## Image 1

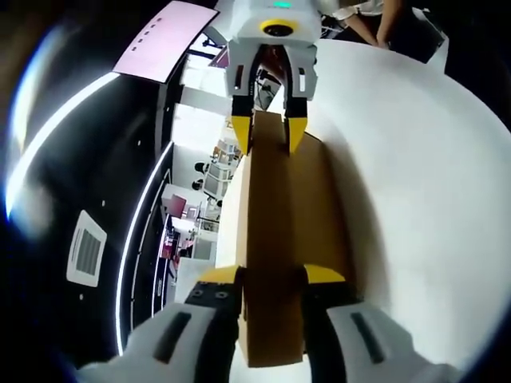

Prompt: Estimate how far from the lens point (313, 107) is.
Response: 1.1 feet

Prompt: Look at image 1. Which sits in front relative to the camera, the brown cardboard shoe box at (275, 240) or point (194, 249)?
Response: the brown cardboard shoe box at (275, 240)

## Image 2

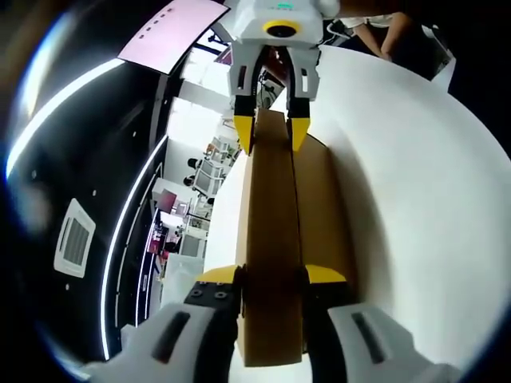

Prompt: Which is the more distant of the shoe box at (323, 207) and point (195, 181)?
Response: point (195, 181)

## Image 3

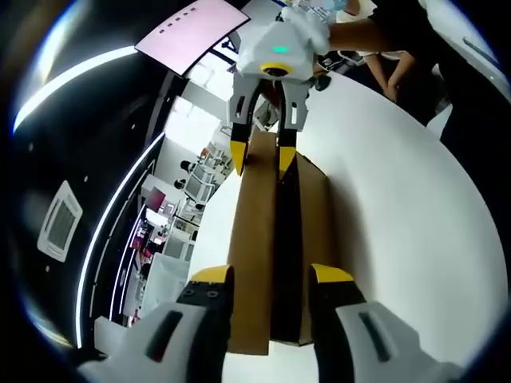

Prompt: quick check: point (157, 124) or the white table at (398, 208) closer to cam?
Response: the white table at (398, 208)

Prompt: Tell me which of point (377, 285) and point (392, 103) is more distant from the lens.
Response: point (392, 103)

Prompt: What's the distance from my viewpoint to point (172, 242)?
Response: 6.6 feet

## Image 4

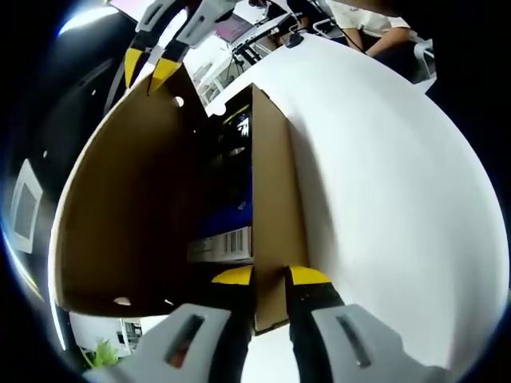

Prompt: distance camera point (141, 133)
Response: 0.5 feet

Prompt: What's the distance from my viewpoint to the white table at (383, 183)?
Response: 0.5 feet

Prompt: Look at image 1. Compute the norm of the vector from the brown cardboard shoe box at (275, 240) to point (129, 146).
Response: 12.9 feet

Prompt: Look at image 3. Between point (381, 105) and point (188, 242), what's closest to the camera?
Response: point (381, 105)

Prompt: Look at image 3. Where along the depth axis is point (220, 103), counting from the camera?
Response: 13.5 feet

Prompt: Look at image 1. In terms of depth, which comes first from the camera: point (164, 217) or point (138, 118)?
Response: point (138, 118)

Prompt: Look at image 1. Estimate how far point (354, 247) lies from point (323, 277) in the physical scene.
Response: 0.3 feet

